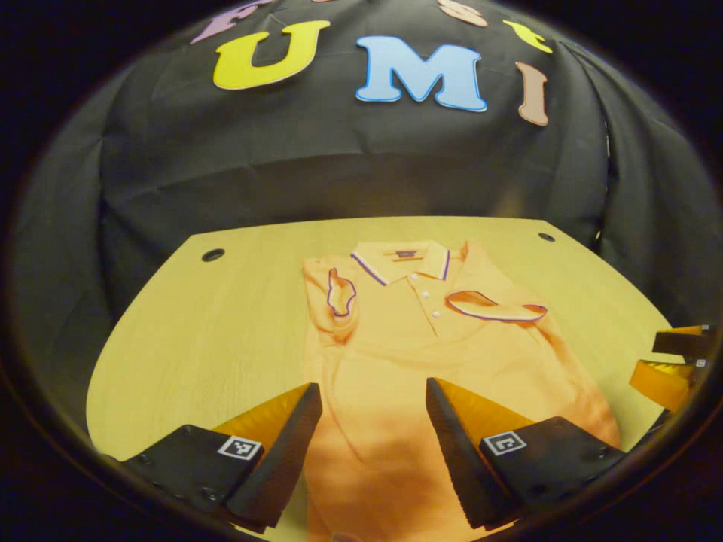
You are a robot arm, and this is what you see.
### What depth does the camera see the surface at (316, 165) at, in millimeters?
Depth: 575 millimeters.

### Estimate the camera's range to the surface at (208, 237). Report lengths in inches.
Roughly 22.4 inches.

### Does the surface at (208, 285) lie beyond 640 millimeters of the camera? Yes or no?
no

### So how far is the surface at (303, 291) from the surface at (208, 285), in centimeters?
Best guess: 19.0 centimeters.

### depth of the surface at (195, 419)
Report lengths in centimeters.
16.1 centimeters.

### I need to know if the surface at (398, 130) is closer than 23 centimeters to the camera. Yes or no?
no

